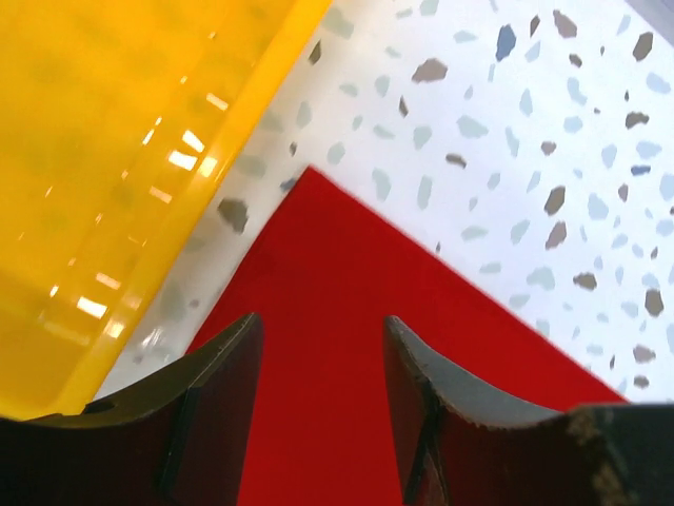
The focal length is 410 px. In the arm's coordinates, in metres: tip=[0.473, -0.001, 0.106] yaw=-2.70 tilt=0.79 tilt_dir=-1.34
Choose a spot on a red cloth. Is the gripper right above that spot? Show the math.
Red cloth: at (329, 269)
Going straight down, the gripper lands at: (295, 289)
Offset right in the image ≈ 0.019 m
Offset up in the image ≈ 0.011 m
Image right, in the arm's axes = (cos(yaw), sin(yaw)) = (cos(-2.70), sin(-2.70)) = (-0.904, -0.427)
Image up, in the arm's axes = (-sin(yaw), cos(yaw)) = (0.427, -0.904)
Move = offset right × image right + offset up × image up = 0.019 × (-0.904, -0.427) + 0.011 × (0.427, -0.904) = (-0.012, -0.018) m
Goal = tip + move = (0.473, -0.001) + (-0.012, -0.018) = (0.461, -0.019) m
Distance to move = √((-0.012)² + (-0.018)²) = 0.022 m
Lined up (within 0.02 m)? 0.022 ≥ 0.02, so no
